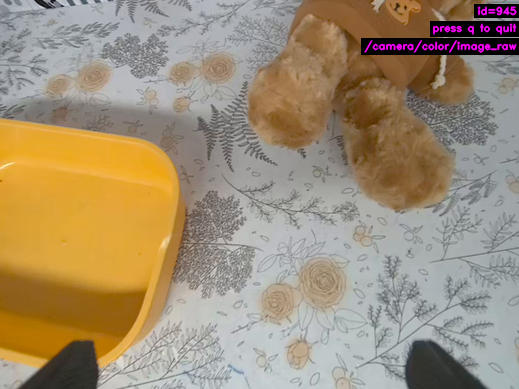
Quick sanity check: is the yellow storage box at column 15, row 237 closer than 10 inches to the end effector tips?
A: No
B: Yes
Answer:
A
